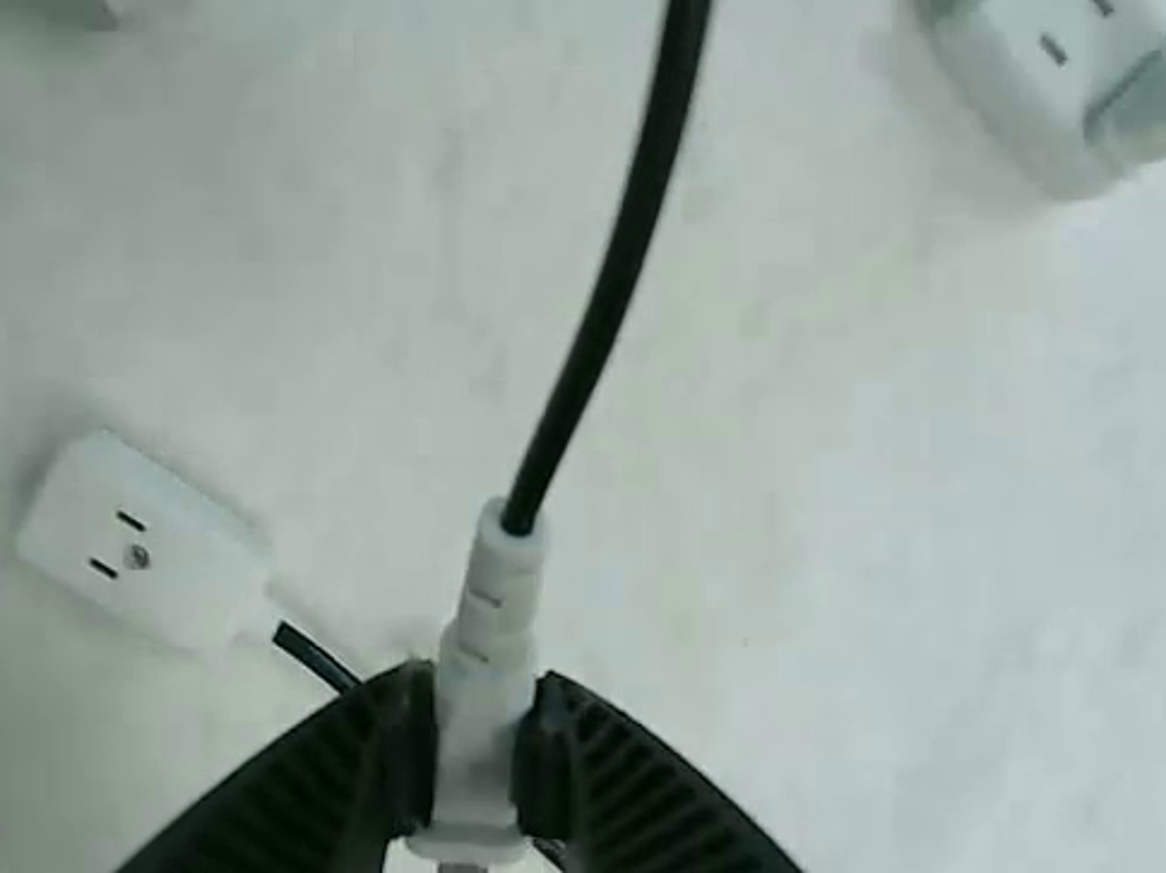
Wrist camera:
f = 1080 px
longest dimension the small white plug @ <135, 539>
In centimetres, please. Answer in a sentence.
Judging from the image, the small white plug @ <135, 539> is about 5.6 centimetres long.
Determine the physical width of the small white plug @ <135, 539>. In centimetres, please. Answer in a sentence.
A gripper closing on the small white plug @ <135, 539> needs an opening of about 3.3 centimetres.
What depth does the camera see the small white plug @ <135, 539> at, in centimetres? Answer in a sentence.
From the viewpoint of this photo, the small white plug @ <135, 539> is 22.9 centimetres away.
